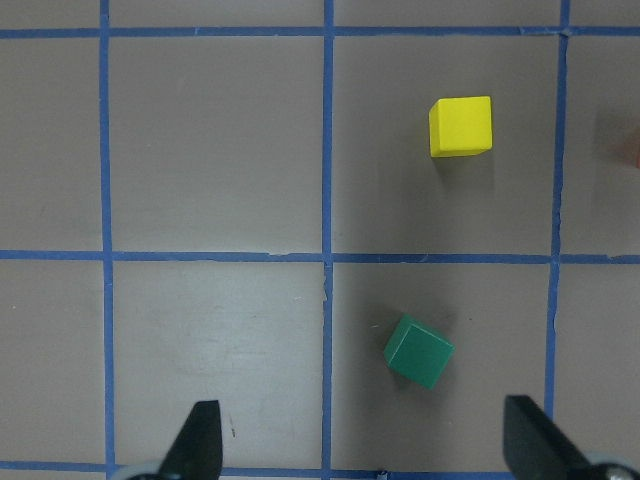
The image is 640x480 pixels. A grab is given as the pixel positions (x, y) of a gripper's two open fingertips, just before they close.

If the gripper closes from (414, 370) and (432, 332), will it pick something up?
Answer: No

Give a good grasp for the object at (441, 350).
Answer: [[383, 330], [447, 365]]

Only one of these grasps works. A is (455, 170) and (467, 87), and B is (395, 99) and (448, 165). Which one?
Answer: A

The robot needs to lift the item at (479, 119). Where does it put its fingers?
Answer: [[418, 132], [494, 128]]

